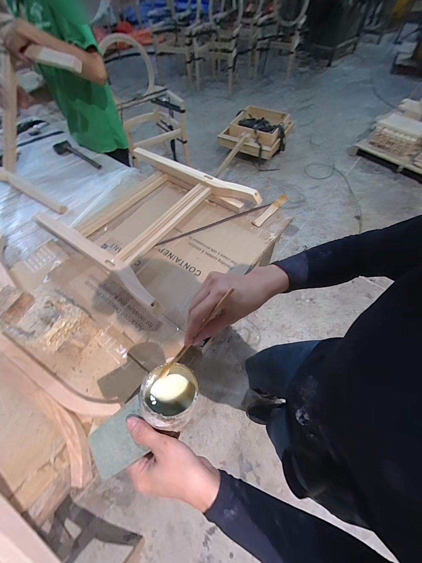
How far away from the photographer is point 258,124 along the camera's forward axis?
2.129m

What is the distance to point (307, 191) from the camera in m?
2.009

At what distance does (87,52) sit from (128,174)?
1.370 ft

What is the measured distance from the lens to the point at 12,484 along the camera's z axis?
458 millimetres

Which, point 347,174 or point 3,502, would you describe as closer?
point 3,502

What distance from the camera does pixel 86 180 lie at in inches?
41.63

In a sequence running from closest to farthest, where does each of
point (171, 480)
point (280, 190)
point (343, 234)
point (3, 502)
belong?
point (171, 480), point (3, 502), point (343, 234), point (280, 190)

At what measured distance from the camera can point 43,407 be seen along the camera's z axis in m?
0.513

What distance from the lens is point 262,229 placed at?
797mm

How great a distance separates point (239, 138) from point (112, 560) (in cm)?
289.7

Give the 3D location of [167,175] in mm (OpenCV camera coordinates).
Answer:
(-187, -457, 955)

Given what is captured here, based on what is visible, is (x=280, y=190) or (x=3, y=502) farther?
(x=280, y=190)

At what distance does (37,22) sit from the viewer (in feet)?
2.751

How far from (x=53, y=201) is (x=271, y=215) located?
36.78 inches

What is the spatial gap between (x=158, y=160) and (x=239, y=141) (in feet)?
5.068

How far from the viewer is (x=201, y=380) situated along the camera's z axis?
1.269m

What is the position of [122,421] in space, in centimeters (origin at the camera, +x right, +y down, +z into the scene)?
(-12.3, 19.6, 31.1)

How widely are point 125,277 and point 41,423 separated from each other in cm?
39.1

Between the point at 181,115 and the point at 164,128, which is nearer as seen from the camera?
the point at 181,115

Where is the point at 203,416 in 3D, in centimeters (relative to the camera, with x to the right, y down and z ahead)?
(-4.0, 72.2, 118.5)

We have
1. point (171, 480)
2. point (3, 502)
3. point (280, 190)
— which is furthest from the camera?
point (280, 190)

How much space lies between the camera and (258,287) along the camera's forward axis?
0.322m

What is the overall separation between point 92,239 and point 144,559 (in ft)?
4.347
